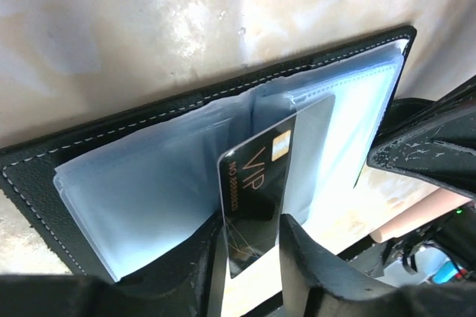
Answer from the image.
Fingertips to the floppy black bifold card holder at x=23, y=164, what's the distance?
Distance is 91 mm.

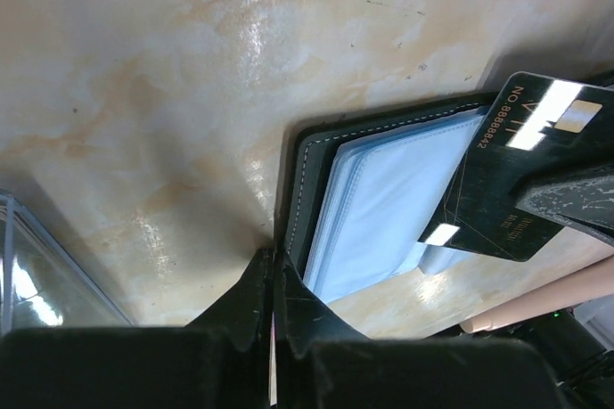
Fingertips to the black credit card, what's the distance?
Distance is 112 mm.

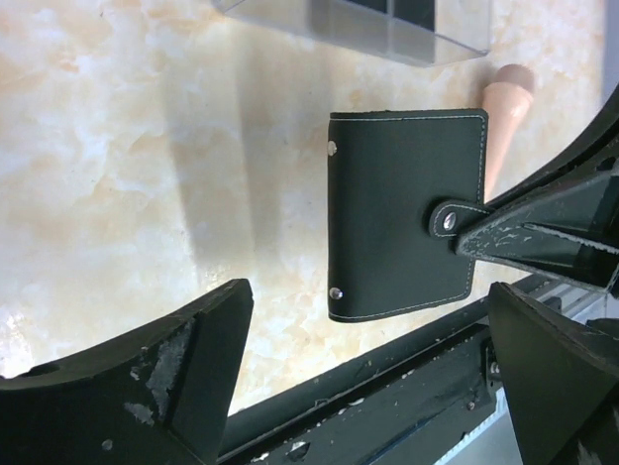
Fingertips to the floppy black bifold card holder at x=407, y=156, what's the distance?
Distance is 79 mm.

